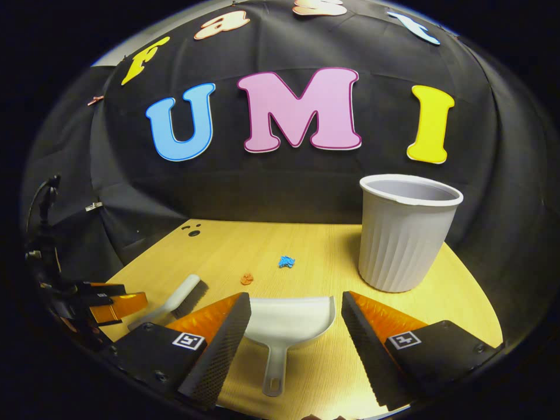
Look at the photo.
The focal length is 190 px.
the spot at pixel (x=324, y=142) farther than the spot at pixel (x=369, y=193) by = 22 cm
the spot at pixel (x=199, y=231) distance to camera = 73 cm
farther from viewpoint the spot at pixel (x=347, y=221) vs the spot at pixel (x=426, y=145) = the spot at pixel (x=347, y=221)
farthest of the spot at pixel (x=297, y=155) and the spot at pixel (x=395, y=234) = the spot at pixel (x=297, y=155)
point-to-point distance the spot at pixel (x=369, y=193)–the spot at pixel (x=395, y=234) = 9 cm
